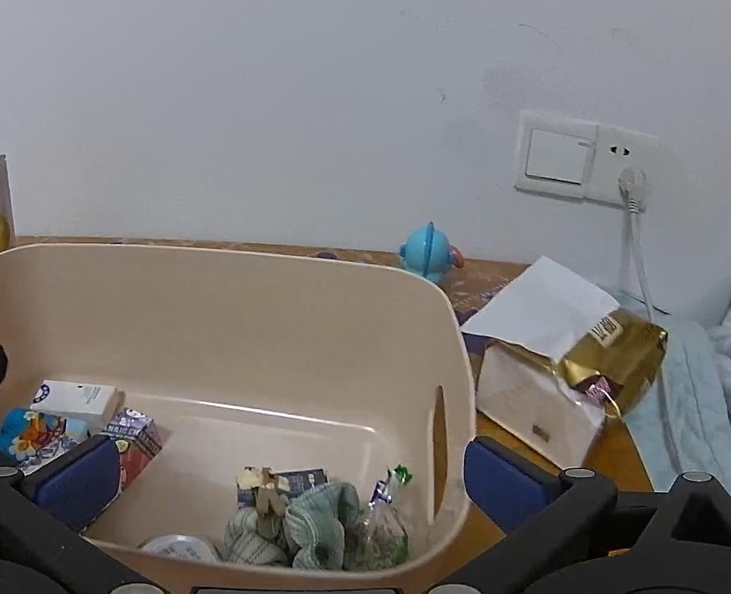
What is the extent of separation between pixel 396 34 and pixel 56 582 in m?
0.542

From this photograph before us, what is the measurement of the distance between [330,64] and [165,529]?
0.449 metres

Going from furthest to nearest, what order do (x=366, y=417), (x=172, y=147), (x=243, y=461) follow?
(x=172, y=147)
(x=366, y=417)
(x=243, y=461)

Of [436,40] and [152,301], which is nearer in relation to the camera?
[152,301]

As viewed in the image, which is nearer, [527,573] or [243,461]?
[527,573]

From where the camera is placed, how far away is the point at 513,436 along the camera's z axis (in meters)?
0.368

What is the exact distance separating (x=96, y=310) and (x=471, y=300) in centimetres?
34.9

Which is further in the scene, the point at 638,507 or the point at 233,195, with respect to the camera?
the point at 233,195

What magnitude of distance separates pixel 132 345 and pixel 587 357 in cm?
30.7

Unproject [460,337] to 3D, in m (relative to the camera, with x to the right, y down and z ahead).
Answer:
(0.045, 0.019, 0.252)

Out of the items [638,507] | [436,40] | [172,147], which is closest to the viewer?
[638,507]

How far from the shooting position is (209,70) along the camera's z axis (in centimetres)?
51.5

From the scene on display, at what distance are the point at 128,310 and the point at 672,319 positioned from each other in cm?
52.3

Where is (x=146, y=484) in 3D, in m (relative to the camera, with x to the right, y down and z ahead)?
(-0.132, 0.115, 0.297)

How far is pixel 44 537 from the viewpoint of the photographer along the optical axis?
0.062m

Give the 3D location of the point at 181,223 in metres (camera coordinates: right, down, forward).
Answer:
(-0.212, -0.087, 0.599)

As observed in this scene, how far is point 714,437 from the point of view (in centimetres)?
40.2

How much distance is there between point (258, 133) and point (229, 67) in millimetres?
78

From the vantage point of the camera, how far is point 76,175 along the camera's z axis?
568mm

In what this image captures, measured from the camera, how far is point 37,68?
0.500m

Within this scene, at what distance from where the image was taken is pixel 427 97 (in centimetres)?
53.1

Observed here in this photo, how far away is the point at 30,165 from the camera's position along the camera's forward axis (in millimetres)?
559

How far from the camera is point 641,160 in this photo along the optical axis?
0.551 m
